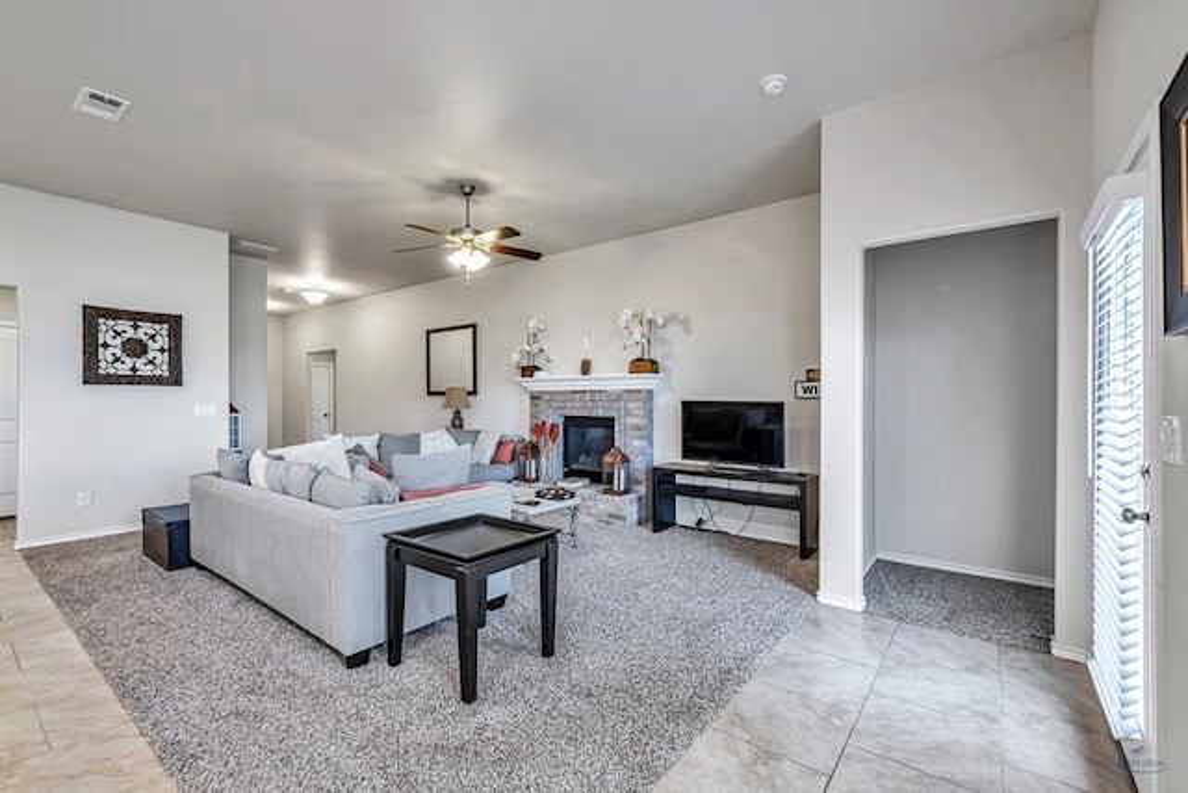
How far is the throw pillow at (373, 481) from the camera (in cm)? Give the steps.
Edges: (353, 470), (398, 501)
Real size ≈ 27.8 cm
Size in the image = √((398 − 353)² + (501 − 470)²) = 55 px
Focal length ≈ 560 px
Distance from the camera = focal length × real size / size in the image = 560 × 27.8 / 55 = 283.1 cm
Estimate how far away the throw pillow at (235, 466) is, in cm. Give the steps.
Edges: (233, 449), (233, 481)
Real size ≈ 21.2 cm
Size in the image = 481 − 449 = 32 px
Distance from the camera = focal length × real size / size in the image = 560 × 21.2 / 32 = 371.0 cm
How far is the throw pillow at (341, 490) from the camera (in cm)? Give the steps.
Edges: (312, 485), (371, 501)
Real size ≈ 30.4 cm
Size in the image = √((371 − 312)² + (501 − 485)²) = 61 px
Distance from the camera = focal length × real size / size in the image = 560 × 30.4 / 61 = 279.1 cm
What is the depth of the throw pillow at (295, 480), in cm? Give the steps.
Edges: (265, 471), (313, 484)
Real size ≈ 27.6 cm
Size in the image = √((313 − 265)² + (484 − 471)²) = 50 px
Distance from the camera = focal length × real size / size in the image = 560 × 27.6 / 50 = 309.1 cm
